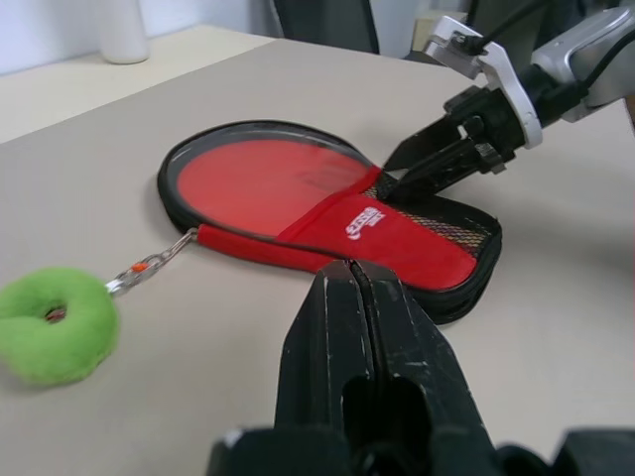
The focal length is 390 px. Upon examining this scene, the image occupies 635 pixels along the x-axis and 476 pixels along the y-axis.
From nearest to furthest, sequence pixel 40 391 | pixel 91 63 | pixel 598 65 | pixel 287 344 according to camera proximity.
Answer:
pixel 287 344
pixel 40 391
pixel 598 65
pixel 91 63

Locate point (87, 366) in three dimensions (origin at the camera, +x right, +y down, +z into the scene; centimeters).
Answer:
(-11.6, 6.4, 19.4)

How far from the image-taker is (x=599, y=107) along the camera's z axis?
0.276 metres

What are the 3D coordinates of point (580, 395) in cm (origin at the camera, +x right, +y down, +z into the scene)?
(13.6, 8.0, 19.9)

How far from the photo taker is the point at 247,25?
994mm

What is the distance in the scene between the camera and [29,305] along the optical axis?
204mm

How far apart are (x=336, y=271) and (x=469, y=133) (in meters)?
0.226

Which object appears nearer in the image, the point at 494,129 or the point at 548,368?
the point at 548,368

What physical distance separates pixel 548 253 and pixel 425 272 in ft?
0.374

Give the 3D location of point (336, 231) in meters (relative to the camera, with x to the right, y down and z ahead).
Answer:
(0.013, -0.006, 0.265)

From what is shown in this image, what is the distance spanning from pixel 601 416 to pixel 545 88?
20.4cm

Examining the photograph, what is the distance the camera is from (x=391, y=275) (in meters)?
0.082

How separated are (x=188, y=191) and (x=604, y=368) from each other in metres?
0.300

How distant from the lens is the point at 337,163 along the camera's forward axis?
360mm

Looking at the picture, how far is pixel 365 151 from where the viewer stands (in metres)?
0.401

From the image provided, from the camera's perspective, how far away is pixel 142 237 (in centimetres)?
28.0

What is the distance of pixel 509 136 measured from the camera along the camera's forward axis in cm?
26.3

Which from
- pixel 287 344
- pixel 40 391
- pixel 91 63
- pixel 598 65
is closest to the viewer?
pixel 287 344

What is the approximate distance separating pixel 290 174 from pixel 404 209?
108mm

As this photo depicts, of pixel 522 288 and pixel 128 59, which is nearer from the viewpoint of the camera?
pixel 522 288

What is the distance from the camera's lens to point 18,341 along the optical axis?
0.625ft

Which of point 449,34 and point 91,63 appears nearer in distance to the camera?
point 449,34
